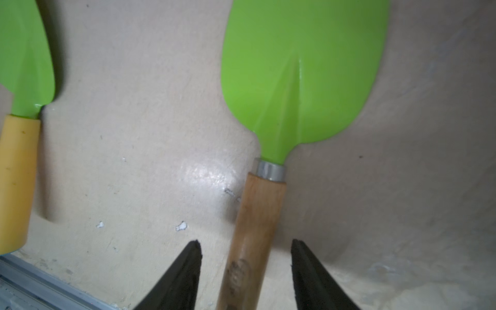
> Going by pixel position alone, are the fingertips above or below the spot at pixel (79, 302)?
above
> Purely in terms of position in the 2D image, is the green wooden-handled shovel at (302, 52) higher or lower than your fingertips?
higher
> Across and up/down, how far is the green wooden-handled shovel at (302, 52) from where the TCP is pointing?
0.028 metres to the right, then 0.091 metres up
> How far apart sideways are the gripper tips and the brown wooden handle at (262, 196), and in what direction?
0.008 metres to the right
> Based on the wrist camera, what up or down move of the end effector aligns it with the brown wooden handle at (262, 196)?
0.031 metres up
